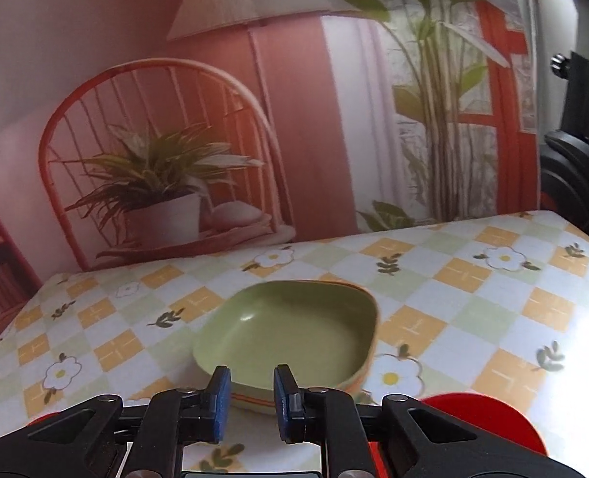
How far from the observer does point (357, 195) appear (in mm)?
632

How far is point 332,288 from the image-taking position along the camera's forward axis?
1.146 feet

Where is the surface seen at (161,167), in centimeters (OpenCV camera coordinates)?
(-21.8, -12.5, 57.1)

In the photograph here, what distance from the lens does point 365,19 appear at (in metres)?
0.489

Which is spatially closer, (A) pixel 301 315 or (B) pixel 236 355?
(B) pixel 236 355

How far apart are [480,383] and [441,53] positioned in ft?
1.671

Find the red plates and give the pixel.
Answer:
(485, 420)

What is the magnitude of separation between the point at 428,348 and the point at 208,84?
18.35 inches

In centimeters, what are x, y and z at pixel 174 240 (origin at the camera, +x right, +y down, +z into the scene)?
(-21.7, 0.0, 63.5)

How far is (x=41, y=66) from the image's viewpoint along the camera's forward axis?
428mm

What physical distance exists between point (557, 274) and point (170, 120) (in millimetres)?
585

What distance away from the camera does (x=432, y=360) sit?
292 millimetres

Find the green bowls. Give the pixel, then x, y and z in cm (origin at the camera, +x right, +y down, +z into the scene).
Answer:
[292,333], at (-0.2, 8.9, 33.6)

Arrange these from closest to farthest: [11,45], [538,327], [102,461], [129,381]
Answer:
[102,461]
[538,327]
[129,381]
[11,45]

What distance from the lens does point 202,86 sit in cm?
51.0

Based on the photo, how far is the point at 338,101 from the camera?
0.552 metres

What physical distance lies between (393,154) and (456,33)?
0.256m

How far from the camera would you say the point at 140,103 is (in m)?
0.503

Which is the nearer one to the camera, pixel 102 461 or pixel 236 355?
pixel 102 461
